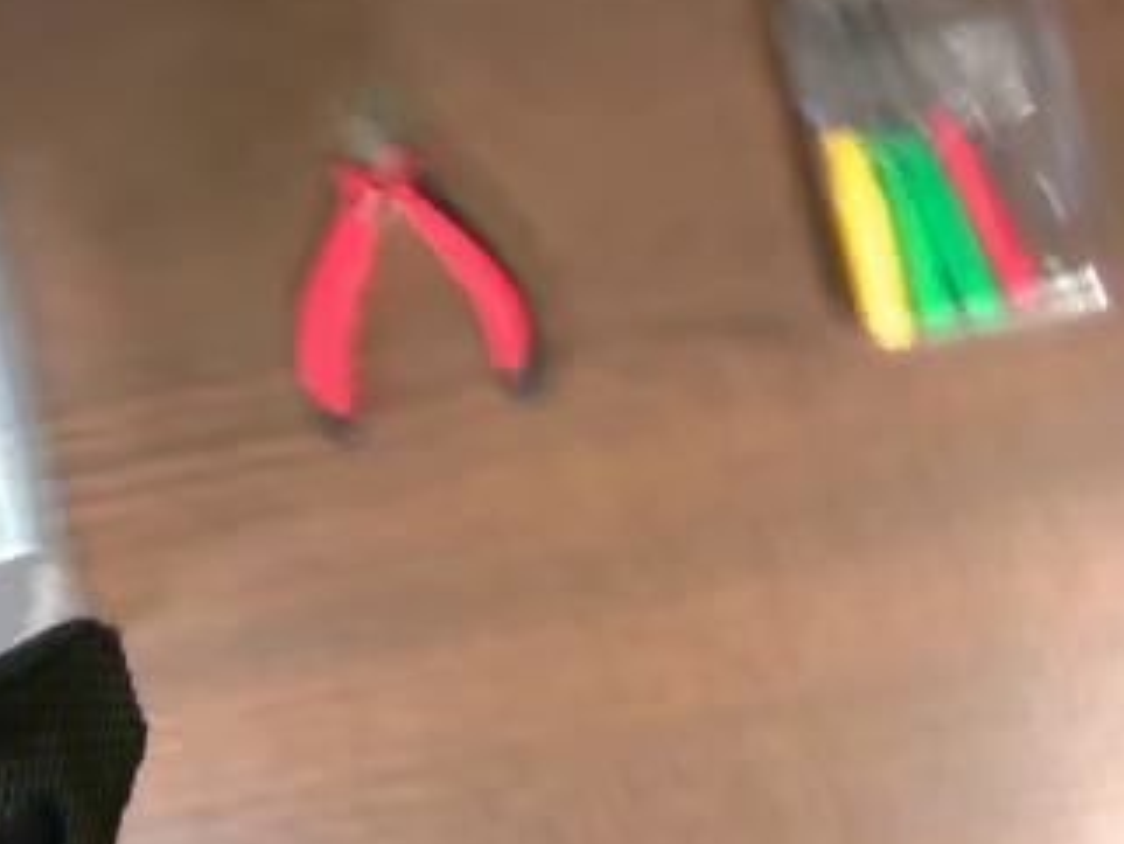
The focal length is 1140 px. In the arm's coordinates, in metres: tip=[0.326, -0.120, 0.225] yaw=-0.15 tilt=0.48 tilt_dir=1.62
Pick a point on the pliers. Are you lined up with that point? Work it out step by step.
Pliers: pixel (386, 187)
Where the gripper would land: (762, 420)
Offset right in the image ≈ -0.112 m
Offset up in the image ≈ 0.068 m
Image right, in the arm's axes = (cos(yaw), sin(yaw)) = (cos(-0.15), sin(-0.15)) = (0.989, -0.149)
Image up, in the arm's axes = (-sin(yaw), cos(yaw)) = (0.149, 0.989)
Move = offset right · image right + offset up · image up = -0.112 · (0.989, -0.149) + 0.068 · (0.149, 0.989) = (-0.101, 0.084) m
Goal = tip + move = (0.326, -0.120) + (-0.101, 0.084) = (0.225, -0.036) m
Distance to move = √((-0.101)² + 0.084²) = 0.131 m
Lined up (within 0.02 m)? 0.131 ≥ 0.02, so no
